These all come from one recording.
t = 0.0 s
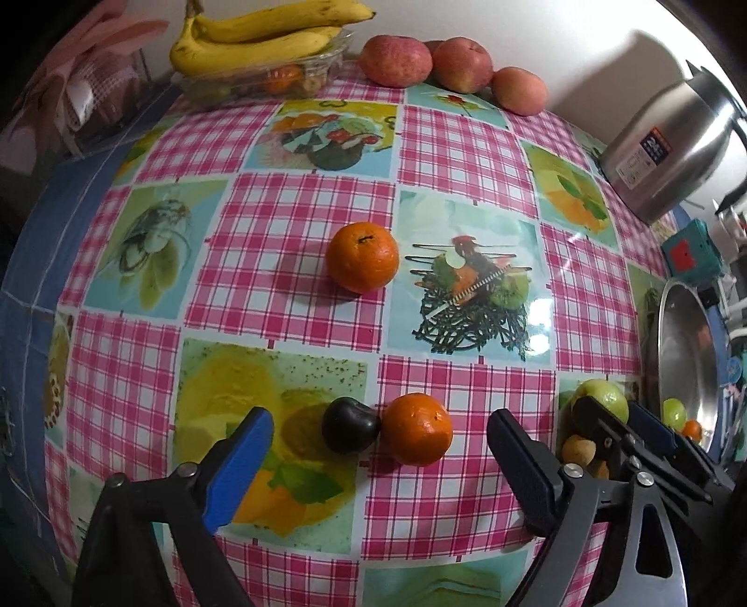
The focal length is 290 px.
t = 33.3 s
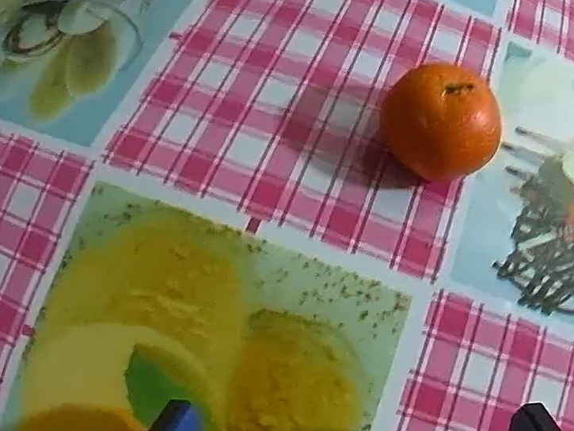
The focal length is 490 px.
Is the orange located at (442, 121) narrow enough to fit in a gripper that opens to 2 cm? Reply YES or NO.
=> NO
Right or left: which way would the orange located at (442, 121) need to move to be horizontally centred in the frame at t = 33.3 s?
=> Left
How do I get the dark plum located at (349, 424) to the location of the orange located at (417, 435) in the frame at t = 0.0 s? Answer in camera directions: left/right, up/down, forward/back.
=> Right 3.1 cm; down 0.3 cm; back 0.7 cm
